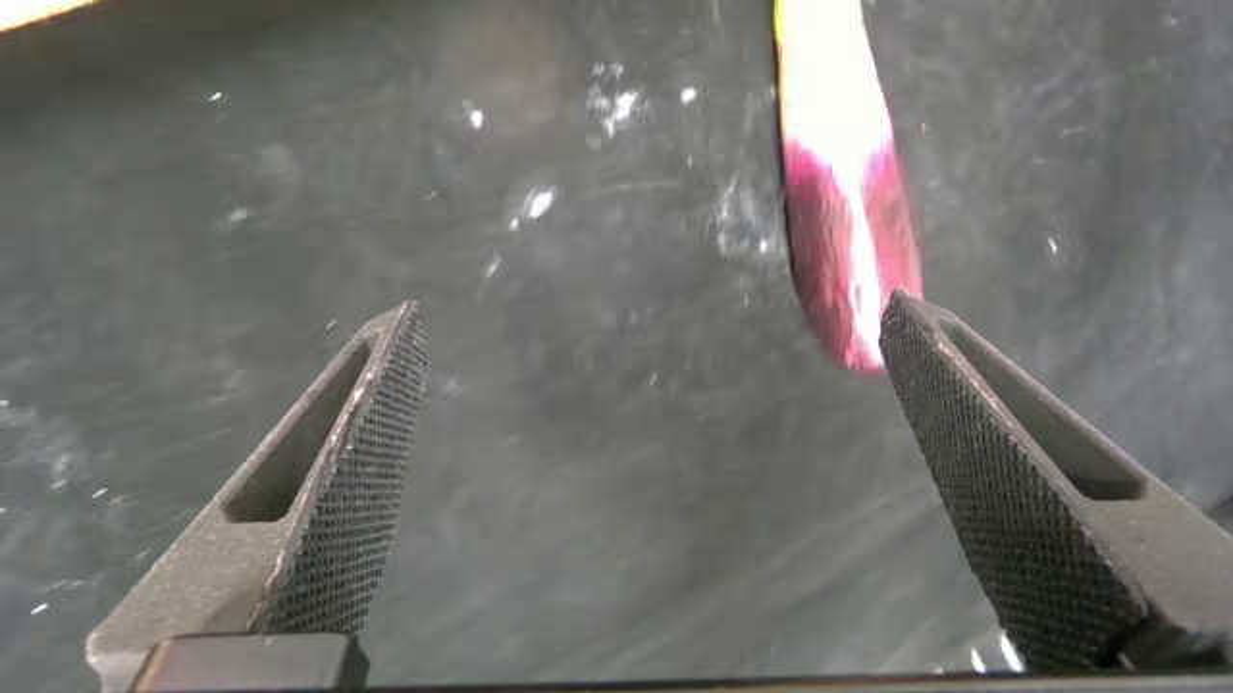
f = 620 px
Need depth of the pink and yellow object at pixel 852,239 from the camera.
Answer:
Around 22.7 centimeters.
